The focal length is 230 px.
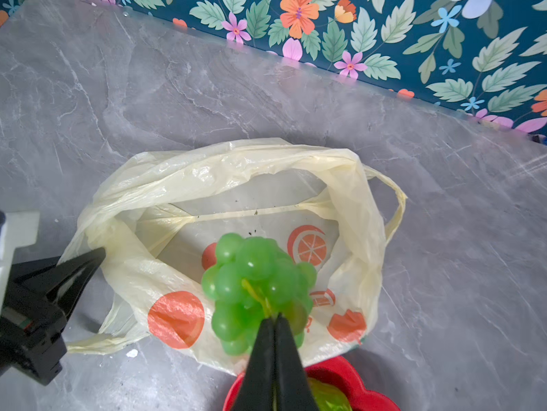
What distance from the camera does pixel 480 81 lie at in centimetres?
40.8

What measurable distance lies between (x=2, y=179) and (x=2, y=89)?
0.167 m

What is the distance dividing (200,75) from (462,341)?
59.3 centimetres

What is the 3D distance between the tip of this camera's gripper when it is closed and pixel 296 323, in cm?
2.8

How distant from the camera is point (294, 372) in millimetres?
67

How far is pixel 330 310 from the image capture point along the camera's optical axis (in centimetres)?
27.0

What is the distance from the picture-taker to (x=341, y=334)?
23.0 cm

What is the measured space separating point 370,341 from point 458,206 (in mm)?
262

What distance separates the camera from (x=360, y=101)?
1.455 feet

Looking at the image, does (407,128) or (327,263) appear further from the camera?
(407,128)

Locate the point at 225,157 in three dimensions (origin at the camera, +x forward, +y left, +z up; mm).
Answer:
(247, 52, 49)

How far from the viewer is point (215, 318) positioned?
12.1 centimetres

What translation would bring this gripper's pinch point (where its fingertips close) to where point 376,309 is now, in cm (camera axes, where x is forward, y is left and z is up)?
(14.1, -10.6, -5.0)

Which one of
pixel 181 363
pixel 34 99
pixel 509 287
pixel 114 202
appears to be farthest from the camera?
pixel 34 99

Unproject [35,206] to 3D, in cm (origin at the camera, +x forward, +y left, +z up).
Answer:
(34.4, 36.0, -0.1)

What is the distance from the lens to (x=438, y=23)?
0.352m

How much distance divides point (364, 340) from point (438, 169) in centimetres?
30.2

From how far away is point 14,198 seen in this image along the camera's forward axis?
1.134ft

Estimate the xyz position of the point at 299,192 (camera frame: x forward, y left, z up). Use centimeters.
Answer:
(38.2, -4.3, 2.0)

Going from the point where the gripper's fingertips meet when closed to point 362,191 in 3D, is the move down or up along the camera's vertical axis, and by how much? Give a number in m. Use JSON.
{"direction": "up", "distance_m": 0.062}

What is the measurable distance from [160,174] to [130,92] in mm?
274

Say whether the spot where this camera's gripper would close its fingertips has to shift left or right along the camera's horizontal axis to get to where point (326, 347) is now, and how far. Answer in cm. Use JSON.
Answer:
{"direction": "right", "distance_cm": 5.3}

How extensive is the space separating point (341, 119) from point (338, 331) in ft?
1.110

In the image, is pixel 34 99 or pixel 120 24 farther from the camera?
pixel 120 24

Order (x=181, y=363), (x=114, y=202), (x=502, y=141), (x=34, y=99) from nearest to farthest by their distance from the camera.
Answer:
(x=114, y=202) → (x=181, y=363) → (x=34, y=99) → (x=502, y=141)

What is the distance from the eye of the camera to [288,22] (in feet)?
1.360

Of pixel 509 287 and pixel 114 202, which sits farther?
pixel 509 287
